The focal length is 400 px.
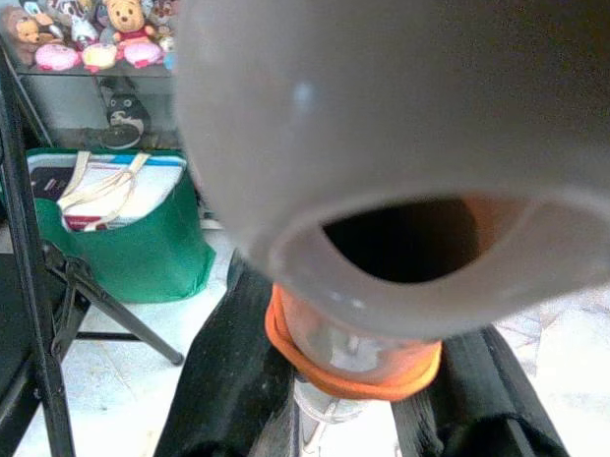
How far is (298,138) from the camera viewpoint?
0.052 meters

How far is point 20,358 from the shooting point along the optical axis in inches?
16.29

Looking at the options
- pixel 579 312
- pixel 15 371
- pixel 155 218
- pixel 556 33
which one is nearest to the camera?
pixel 556 33

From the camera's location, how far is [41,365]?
0.413 meters

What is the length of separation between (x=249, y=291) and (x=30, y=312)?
423 mm

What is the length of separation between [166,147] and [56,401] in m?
0.739

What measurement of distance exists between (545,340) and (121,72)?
108.0 cm

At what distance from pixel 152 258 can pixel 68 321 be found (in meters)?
0.383

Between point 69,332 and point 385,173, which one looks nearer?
point 385,173

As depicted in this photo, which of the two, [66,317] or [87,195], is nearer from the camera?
[66,317]

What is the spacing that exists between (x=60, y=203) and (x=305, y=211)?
35.98 inches

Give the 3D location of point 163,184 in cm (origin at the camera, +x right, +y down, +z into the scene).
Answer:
(-30.0, -9.4, 85.7)

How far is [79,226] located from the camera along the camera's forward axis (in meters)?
0.780

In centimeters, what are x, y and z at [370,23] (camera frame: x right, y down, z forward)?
(0.7, -2.3, 4.5)

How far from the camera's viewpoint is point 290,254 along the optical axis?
0.054 meters

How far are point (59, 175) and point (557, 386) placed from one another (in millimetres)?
1144

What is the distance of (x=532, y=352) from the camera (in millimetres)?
868

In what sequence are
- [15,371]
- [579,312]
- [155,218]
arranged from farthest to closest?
[579,312]
[155,218]
[15,371]

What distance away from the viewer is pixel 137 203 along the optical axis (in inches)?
32.12

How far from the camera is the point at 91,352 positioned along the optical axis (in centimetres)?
85.5

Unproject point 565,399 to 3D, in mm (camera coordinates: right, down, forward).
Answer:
(520, 342, 799)

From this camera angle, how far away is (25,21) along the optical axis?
79.3cm

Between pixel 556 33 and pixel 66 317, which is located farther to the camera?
pixel 66 317
